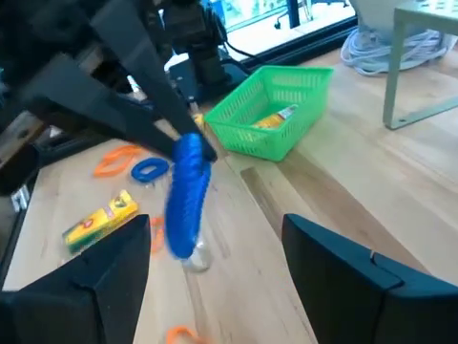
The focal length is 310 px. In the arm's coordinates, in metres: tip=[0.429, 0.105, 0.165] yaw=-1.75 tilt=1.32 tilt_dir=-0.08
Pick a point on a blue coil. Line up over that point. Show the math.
Blue coil: at (192, 166)
Going straight down, the gripper lands: below the image
Offset right in the image: about -0.007 m
Offset up in the image: about 0.019 m
Image right, in the arm's axes = (cos(yaw), sin(yaw)) = (cos(-1.75), sin(-1.75)) = (-0.178, -0.984)
Image up, in the arm's axes = (-sin(yaw), cos(yaw)) = (0.984, -0.178)
Move = offset right * image right + offset up * image up = -0.007 * (-0.178, -0.984) + 0.019 * (0.984, -0.178) = (0.020, 0.004) m
New position = tip + move = (0.429, 0.105) + (0.020, 0.004) = (0.449, 0.109) m
Length of the move = sqrt(0.020^2 + 0.004^2) = 0.02040 m
Lined up to begin with (within 0.02 m)? 0.02040 >= 0.02, so no
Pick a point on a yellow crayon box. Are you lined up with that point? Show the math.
Yellow crayon box: at (96, 225)
Going straight down, the gripper lands: below the image
Offset right in the image: about -0.187 m
Offset up in the image: about 0.187 m
Image right, in the arm's axes = (cos(yaw), sin(yaw)) = (cos(-1.75), sin(-1.75)) = (-0.178, -0.984)
Image up, in the arm's axes = (-sin(yaw), cos(yaw)) = (0.984, -0.178)
Move = offset right * image right + offset up * image up = -0.187 * (-0.178, -0.984) + 0.187 * (0.984, -0.178) = (0.217, 0.151) m
New position = tip + move = (0.429, 0.105) + (0.217, 0.151) = (0.646, 0.256) m
Length of the move = sqrt(0.217^2 + 0.151^2) = 0.264 m
Lined up (within 0.02 m)? 0.264 >= 0.02, so no
